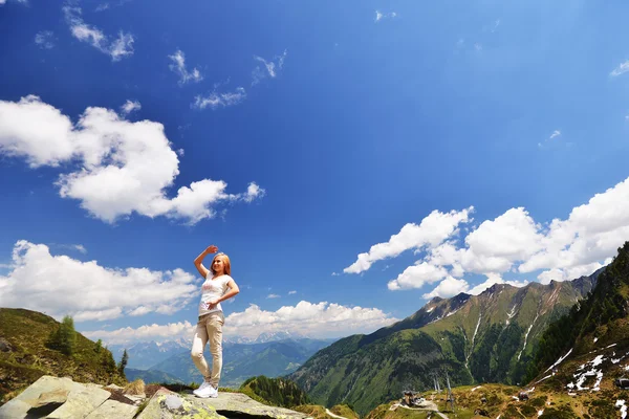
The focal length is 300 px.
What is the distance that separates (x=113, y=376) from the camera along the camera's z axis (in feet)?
132

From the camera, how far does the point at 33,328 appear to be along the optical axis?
205ft

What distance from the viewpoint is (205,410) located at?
963 centimetres

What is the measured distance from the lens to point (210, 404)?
10.2 meters

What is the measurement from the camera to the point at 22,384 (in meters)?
20.4

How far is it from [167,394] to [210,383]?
203 cm

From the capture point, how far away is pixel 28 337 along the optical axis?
172 ft

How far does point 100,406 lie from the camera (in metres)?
10.4

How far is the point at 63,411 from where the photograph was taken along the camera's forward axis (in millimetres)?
9555

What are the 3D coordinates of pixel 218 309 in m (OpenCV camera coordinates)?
(-3.69, 3.86, 11.59)

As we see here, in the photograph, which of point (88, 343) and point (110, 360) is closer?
point (110, 360)

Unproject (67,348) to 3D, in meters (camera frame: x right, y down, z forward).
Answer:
(-39.58, 22.27, 48.25)

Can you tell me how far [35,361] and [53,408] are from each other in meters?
37.3

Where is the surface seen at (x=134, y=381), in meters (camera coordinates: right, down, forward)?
(-8.62, 8.27, 14.44)

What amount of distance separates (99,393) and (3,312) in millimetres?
99867

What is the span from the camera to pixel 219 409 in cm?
1007

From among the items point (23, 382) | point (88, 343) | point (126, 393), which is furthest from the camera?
point (88, 343)

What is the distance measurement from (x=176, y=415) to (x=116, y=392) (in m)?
6.32

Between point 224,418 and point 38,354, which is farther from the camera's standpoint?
point 38,354

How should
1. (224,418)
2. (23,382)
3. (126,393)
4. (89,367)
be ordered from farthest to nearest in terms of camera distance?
(89,367) → (23,382) → (126,393) → (224,418)

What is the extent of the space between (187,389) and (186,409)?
4.73 meters

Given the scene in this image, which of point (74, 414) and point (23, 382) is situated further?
point (23, 382)

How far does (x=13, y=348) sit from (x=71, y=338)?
10110 millimetres
